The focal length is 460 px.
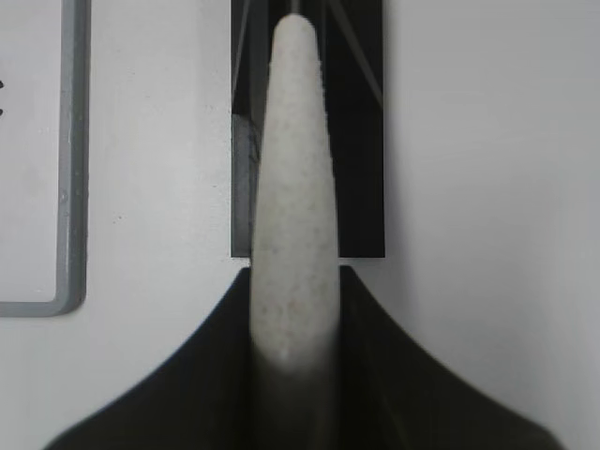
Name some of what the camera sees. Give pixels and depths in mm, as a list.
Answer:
- knife [292, 179]: 95 mm

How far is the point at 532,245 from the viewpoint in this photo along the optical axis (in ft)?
0.769

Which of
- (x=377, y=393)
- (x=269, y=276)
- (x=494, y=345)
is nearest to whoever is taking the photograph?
(x=377, y=393)

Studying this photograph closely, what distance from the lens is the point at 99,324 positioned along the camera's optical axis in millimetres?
239

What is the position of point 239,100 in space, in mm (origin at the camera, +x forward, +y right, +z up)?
(222, -30, 51)

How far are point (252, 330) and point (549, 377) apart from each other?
20.6 centimetres

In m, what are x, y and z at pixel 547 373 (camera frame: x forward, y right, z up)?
(0.232, 0.123, -0.083)

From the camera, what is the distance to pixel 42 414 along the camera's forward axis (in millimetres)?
238

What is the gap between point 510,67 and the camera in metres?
0.239

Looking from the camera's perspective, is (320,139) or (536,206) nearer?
(320,139)

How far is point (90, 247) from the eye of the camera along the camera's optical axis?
0.242 metres

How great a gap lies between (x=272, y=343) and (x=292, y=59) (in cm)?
6.2

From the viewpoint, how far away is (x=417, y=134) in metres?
0.239

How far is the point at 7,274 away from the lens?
9.32 inches

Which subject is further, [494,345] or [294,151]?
[494,345]

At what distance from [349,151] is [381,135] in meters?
0.018

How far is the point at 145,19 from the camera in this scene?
0.246m

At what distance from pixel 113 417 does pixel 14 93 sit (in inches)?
9.22
